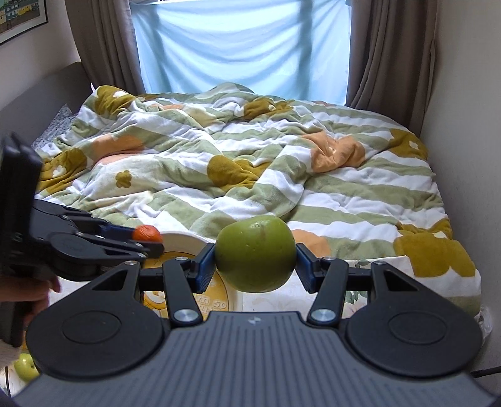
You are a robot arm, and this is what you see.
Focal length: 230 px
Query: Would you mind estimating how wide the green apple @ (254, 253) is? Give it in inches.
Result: 1.7 in
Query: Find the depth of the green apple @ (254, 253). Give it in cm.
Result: It's roughly 11.5 cm from the lens.
